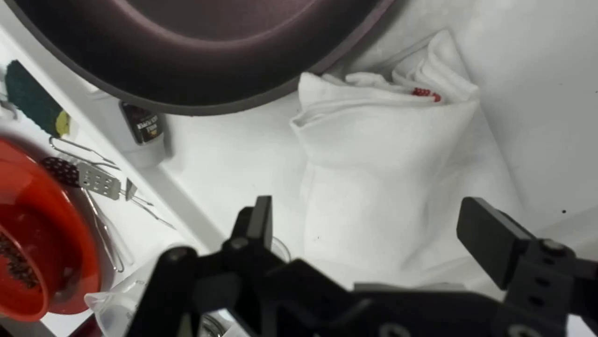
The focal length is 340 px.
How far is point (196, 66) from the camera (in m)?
0.249
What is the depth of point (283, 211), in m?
0.299
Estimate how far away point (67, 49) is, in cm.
23.2
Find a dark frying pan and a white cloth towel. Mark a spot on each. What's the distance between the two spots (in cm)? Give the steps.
Dark frying pan: at (200, 57), depth ≈ 25.1 cm
White cloth towel: at (395, 136), depth ≈ 19.2 cm
Difference across the image ≈ 14.1 cm
Depth difference = 25.1 − 19.2 = 5.9 cm
Straight-line distance = √(difference across the image² + depth difference²) = √(14.1² + 5.9²) = 15.3 cm
